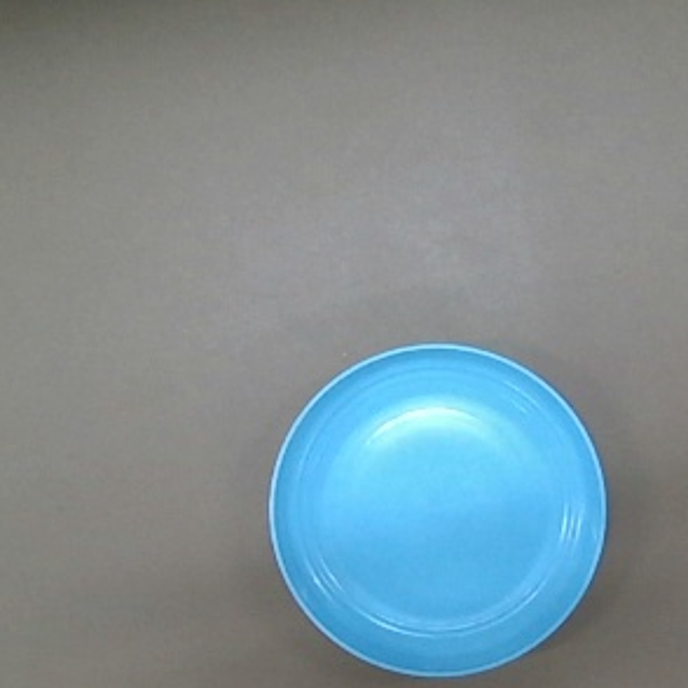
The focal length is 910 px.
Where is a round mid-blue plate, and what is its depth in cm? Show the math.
Pixel: (436, 478)
Endpoints: (272, 510), (604, 510)
Size in pixels = 604 - 272 = 332 px
Real size ≈ 19.6 cm
Distance from the camera = focal length * real size / size in pixels = 910 * 19.6 / 332 = 53.7 cm
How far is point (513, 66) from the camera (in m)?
0.542
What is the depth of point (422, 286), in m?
0.550
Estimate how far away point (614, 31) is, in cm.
53.9
